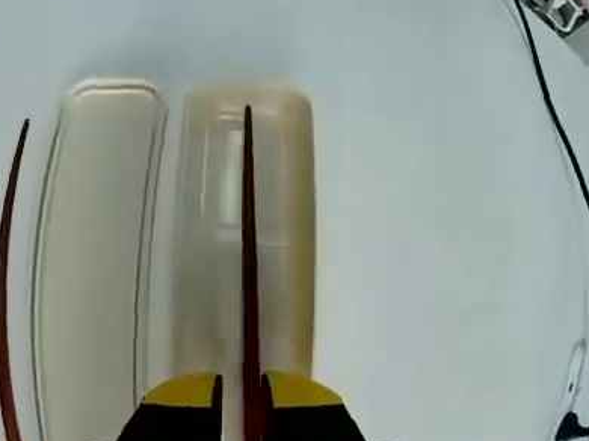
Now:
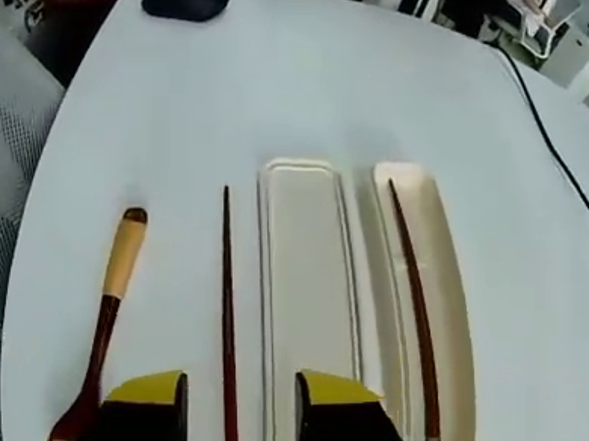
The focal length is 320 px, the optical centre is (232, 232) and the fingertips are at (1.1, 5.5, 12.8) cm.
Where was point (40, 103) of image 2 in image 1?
out of view
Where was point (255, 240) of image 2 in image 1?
[40, 185]
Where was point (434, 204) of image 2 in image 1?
[301, 144]
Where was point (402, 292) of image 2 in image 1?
[225, 265]
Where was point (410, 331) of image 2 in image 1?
[229, 316]
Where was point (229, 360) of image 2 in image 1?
[1, 323]
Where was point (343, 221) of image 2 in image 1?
[154, 161]
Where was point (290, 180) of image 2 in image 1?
[100, 107]
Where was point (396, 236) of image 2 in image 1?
[235, 187]
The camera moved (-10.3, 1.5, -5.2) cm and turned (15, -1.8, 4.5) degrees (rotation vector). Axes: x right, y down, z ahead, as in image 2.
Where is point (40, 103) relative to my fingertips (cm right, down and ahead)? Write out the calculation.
Same point in image 1: out of view, so can't triangulate
Estimated depth ≈ 22.0 cm
Right of the camera ≈ -16.4 cm
Down from the camera ≈ -11.0 cm
From the fingertips = (right, down, depth) − fingertips = (-16.4, -11.0, 22.0) − (1.1, 5.5, 12.8) = (-17.5, -16.5, 9.2) cm
Is that point where the fingertips would close? no
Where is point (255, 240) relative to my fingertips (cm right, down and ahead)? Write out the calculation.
Same point in image 1: (40, 185)
Lens distortion: too large to triangulate
Estimated depth ≈ 18.9 cm
Right of the camera = (x − centre x) × depth / focal length = (255 − 232) × 18.9 / 320 = 1.4 cm
Down from the camera = (y − centre y) × depth / focal length = (240 − 232) × 18.9 / 320 = 0.5 cm
From the fingertips = (right, down, depth) − fingertips = (1.4, 0.5, 18.9) − (1.1, 5.5, 12.8) = (0.3, -5.0, 6.1) cm
Is that point where the fingertips would close? no
